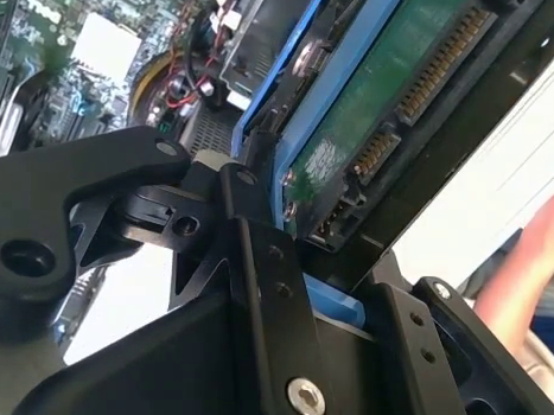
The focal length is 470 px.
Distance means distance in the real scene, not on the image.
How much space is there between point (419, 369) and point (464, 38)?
6.1cm

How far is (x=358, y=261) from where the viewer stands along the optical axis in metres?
0.11

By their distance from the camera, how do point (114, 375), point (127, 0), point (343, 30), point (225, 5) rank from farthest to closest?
1. point (127, 0)
2. point (225, 5)
3. point (343, 30)
4. point (114, 375)

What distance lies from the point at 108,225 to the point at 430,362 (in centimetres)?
7.3

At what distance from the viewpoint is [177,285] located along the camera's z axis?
0.357ft

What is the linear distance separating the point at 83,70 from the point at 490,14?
0.39 metres

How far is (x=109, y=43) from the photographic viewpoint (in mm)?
391

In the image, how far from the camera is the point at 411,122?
3.67 inches

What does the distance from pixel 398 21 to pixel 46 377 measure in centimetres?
9.6

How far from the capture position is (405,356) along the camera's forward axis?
0.287 feet

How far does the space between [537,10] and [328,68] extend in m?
0.06

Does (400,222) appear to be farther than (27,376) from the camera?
Yes

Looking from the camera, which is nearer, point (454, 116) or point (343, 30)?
point (454, 116)

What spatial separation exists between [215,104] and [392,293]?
0.28 m

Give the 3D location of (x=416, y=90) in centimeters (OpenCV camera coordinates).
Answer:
(2.8, -2.3, 9.2)

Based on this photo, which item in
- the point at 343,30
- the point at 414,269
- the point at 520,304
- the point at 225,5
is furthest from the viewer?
the point at 520,304

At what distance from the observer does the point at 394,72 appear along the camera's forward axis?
99 millimetres

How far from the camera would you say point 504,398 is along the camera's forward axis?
0.313 ft

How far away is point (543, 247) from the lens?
2.247 ft

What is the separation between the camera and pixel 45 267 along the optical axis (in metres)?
0.07

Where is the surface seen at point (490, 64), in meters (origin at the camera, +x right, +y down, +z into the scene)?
(0.040, -0.027, 0.086)

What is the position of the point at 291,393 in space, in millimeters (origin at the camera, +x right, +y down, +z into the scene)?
(2, 26, 67)

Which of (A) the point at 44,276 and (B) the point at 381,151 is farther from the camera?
(B) the point at 381,151
